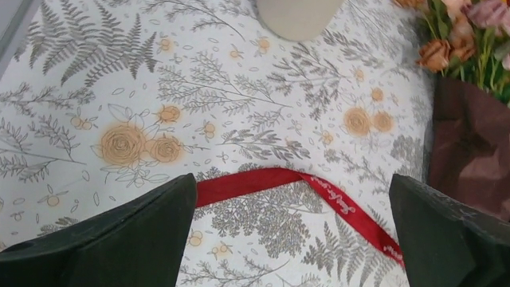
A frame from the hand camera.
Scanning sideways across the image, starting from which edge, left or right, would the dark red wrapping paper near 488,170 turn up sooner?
right

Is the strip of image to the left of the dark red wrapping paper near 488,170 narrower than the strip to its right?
no

